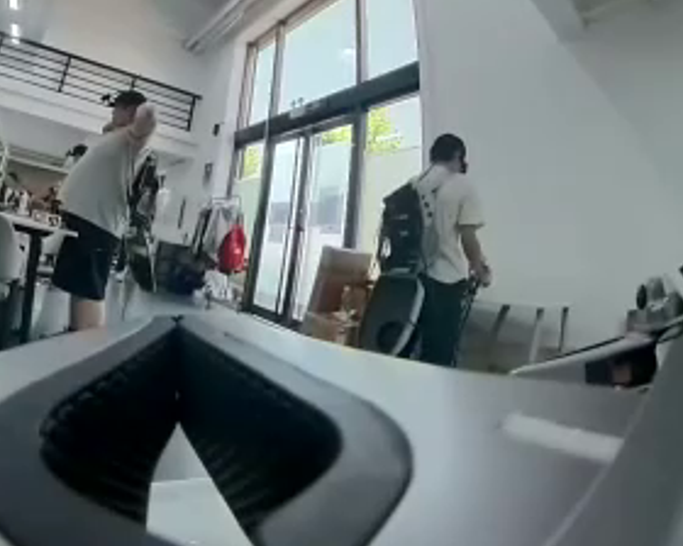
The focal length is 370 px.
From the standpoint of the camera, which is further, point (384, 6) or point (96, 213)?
point (384, 6)

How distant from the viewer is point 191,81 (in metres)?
6.09

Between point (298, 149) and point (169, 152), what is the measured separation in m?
2.87

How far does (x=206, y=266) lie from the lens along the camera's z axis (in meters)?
4.84

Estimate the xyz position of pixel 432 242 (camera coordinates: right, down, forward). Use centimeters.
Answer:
(48.7, -14.8, 213.6)

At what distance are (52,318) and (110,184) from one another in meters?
1.42

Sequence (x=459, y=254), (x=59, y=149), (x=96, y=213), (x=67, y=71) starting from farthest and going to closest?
(x=59, y=149) > (x=67, y=71) > (x=459, y=254) > (x=96, y=213)

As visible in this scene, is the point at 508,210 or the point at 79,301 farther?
the point at 508,210

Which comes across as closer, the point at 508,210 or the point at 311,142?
the point at 508,210

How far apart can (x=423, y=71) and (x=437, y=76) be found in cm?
17.2

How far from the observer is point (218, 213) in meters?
4.75

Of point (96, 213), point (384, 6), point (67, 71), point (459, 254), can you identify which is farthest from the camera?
point (67, 71)

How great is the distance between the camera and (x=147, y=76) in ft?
17.80

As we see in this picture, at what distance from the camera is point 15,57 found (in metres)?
3.68

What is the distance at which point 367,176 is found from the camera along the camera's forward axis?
389.5 cm

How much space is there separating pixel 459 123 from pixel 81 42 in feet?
20.19

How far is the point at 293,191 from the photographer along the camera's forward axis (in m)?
4.56

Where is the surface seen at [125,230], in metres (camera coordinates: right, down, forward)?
(-1.139, -0.176, 1.782)

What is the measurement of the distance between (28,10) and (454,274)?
829.5 cm

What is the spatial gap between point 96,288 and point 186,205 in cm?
478.1

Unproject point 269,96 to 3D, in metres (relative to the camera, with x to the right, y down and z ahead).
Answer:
(-0.926, -2.573, 5.042)

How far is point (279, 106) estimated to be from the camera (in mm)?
4964

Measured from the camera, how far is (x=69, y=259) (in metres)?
1.58
